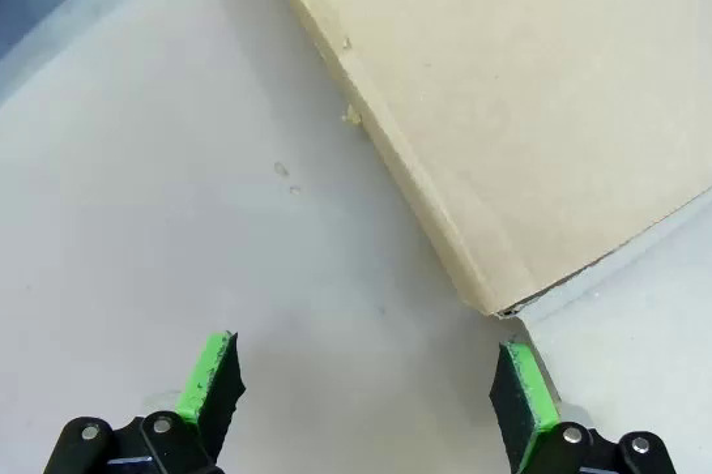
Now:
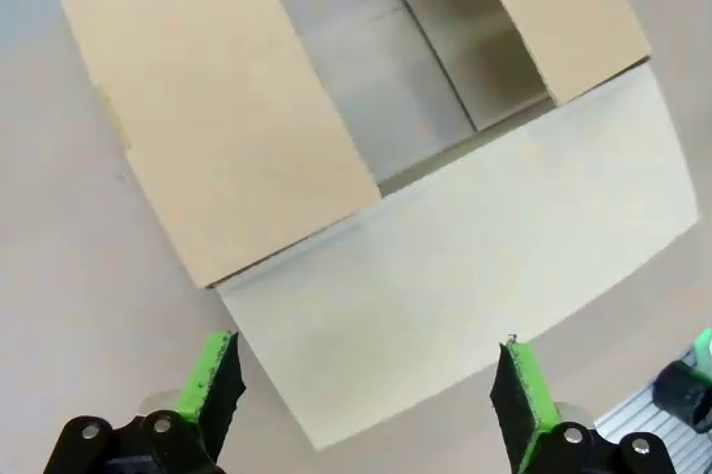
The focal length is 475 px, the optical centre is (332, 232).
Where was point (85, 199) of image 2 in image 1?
[217, 203]
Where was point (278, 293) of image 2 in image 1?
[631, 319]
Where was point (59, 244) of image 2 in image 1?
[170, 274]
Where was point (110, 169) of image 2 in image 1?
[260, 157]
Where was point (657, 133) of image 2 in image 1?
out of view
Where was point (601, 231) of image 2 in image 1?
out of view
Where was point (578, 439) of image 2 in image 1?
on the gripper
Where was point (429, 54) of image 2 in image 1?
hidden
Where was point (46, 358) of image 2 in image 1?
hidden
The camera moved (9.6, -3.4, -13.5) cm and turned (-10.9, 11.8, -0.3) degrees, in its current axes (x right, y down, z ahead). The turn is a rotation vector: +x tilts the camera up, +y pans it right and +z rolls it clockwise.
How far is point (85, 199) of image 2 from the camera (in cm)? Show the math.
Same point in image 1: (217, 203)
Lens distortion: too large to triangulate
Depth by eye: about 36.4 cm
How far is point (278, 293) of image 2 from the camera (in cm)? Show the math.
Same point in image 1: (631, 319)
Lens distortion: too large to triangulate
Depth by eye: about 28.0 cm
